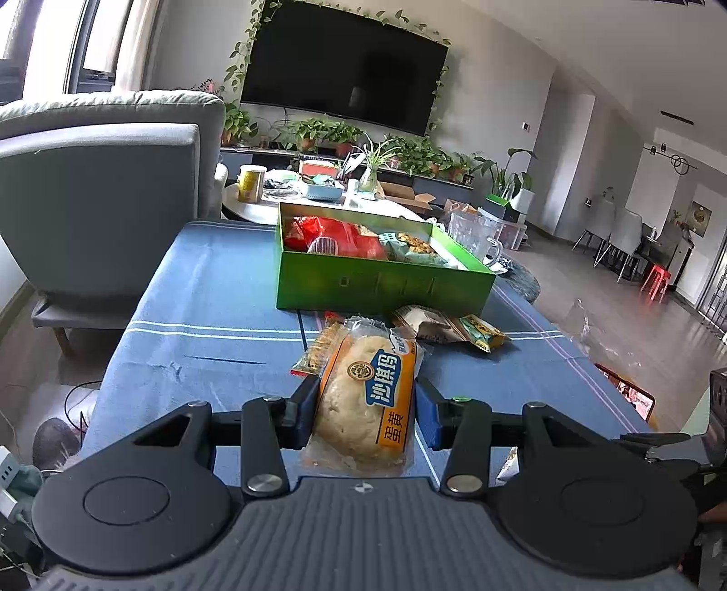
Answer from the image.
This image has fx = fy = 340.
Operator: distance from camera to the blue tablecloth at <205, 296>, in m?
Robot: 0.356m.
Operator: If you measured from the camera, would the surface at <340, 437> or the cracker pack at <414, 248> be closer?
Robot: The surface at <340, 437>.
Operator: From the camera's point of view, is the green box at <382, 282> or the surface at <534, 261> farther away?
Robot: The surface at <534, 261>.
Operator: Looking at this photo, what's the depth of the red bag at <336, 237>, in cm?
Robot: 38.2cm.
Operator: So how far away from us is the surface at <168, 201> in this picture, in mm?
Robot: 561mm.
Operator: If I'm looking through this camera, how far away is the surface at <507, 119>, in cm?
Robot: 290.9cm.
